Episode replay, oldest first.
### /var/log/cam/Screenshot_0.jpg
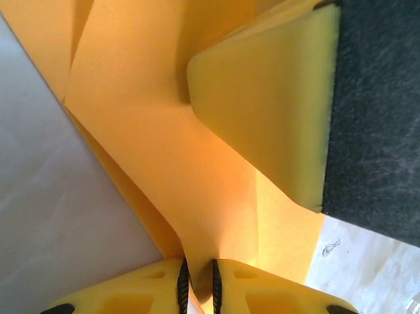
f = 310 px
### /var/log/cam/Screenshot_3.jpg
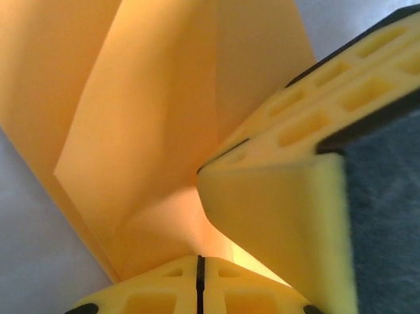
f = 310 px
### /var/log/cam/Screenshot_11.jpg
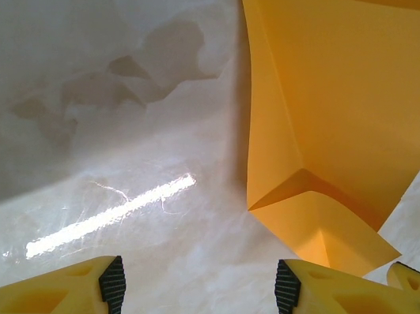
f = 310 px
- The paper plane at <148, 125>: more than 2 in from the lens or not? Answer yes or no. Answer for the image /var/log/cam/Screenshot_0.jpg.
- Yes
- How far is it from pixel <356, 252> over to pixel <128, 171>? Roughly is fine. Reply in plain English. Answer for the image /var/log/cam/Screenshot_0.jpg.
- Roughly 5 in in a straight line.
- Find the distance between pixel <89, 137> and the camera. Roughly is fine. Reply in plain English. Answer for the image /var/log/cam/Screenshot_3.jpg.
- The depth is 3 in.
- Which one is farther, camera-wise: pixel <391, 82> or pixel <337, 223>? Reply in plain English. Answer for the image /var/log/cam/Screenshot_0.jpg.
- It's pixel <337, 223>.
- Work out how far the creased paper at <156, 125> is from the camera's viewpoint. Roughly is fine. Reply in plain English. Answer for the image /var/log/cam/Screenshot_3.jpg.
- Roughly 3 in.
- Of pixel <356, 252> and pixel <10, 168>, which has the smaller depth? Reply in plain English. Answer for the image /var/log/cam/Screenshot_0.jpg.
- It looks like pixel <10, 168> is nearer.
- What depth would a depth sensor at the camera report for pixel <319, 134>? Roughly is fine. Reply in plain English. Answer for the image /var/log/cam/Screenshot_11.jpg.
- Roughly 6 in from the viewpoint.
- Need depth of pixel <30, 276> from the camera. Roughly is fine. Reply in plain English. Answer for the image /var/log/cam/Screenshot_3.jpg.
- Pixel <30, 276> sits about 3 in away.
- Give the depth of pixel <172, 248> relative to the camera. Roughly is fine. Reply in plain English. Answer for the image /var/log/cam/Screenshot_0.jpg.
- Close to 4 in.
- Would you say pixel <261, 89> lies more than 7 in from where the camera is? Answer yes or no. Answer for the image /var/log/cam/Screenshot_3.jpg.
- No
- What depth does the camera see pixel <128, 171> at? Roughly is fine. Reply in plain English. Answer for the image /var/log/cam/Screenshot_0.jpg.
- It's roughly 3 in from the lens.
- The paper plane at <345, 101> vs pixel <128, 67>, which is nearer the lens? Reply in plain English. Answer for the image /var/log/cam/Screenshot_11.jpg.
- Pixel <128, 67>, by the look of it.
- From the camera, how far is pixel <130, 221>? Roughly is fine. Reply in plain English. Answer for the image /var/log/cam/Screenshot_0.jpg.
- It's roughly 3 in from the lens.
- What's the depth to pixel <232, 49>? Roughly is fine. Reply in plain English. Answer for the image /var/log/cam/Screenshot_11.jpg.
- Looks like 5 in.
